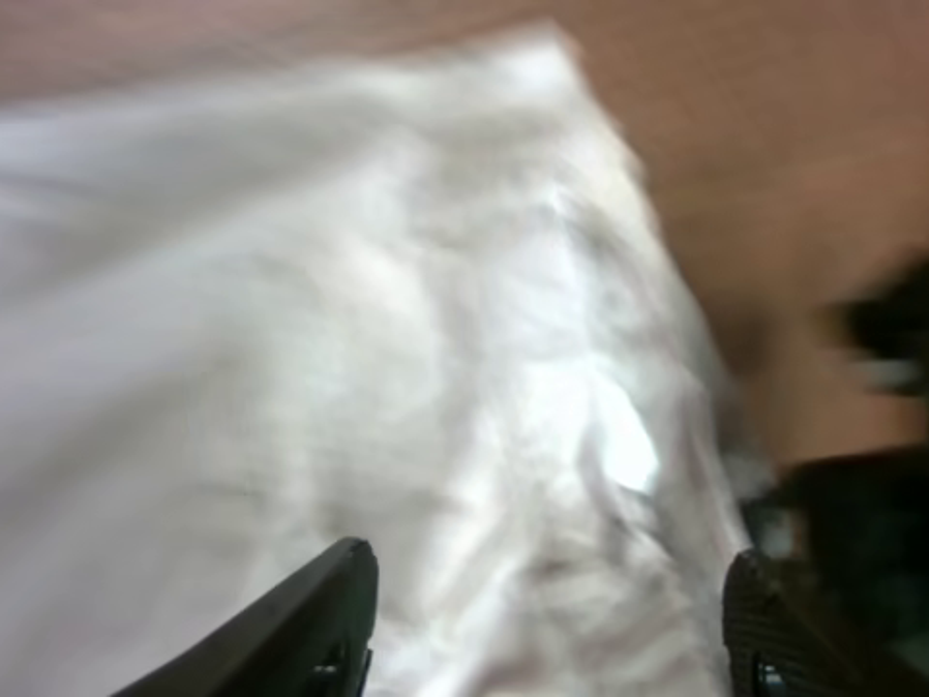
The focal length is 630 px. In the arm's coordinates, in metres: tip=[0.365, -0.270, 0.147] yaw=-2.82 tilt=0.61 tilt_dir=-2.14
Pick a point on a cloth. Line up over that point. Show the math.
Cloth: pixel (318, 326)
Going straight down, the gripper lands at: (350, 408)
Offset right in the picture ≈ -0.011 m
Offset up in the picture ≈ 0.030 m
Picture right, in the arm's axes = (cos(yaw), sin(yaw)) = (cos(-2.82), sin(-2.82)) = (-0.949, -0.316)
Picture up, in the arm's axes = (-sin(yaw), cos(yaw)) = (0.316, -0.949)
Move = offset right · picture right + offset up · picture up = -0.011 · (-0.949, -0.316) + 0.030 · (0.316, -0.949) = (0.020, -0.025) m
Target = tip + move = (0.365, -0.270) + (0.020, -0.025) = (0.385, -0.295) m
Distance to move = √(0.020² + (-0.025)²) = 0.032 m
Lined up already (within 0.02 m)? 0.032 ≥ 0.02, so no
